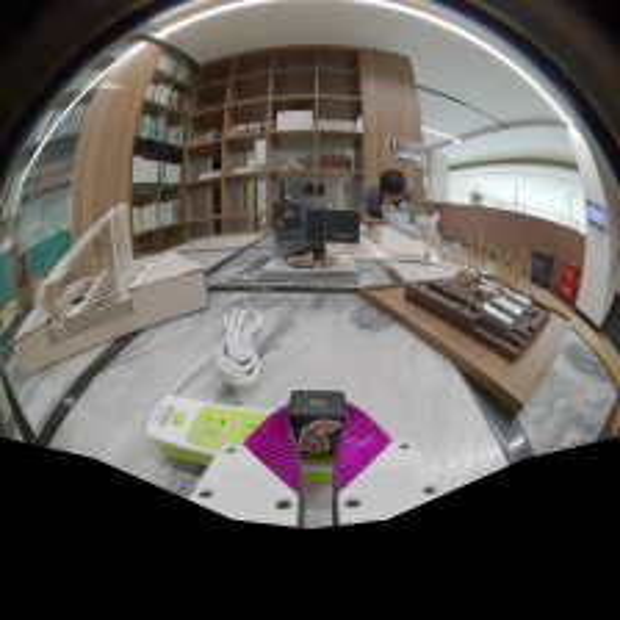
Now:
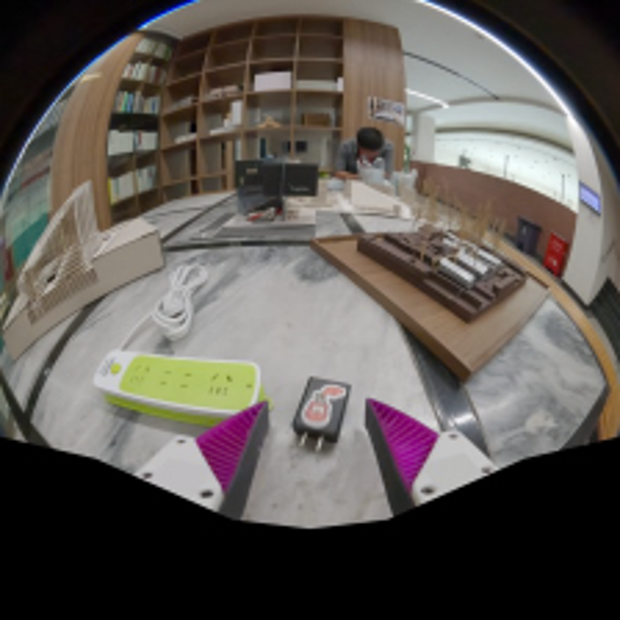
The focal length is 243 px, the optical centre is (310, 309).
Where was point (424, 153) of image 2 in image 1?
[439, 193]
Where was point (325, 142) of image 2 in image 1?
[342, 185]
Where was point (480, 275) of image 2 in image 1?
[516, 317]
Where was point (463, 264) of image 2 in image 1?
[502, 308]
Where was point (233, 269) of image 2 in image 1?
[288, 316]
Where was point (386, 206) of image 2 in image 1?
[417, 252]
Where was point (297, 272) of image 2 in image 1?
[354, 321]
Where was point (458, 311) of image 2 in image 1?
[503, 352]
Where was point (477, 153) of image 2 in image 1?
[488, 188]
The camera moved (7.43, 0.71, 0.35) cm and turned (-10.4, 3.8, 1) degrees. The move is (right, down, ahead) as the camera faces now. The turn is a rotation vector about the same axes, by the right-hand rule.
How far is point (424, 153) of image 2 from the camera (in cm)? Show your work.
Match in image 1: (439, 193)
Lens distortion: too large to triangulate
Estimated depth ≈ 531.9 cm
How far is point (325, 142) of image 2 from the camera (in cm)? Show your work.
Match in image 1: (342, 185)
Lens distortion: too large to triangulate
Estimated depth ≈ 482.8 cm
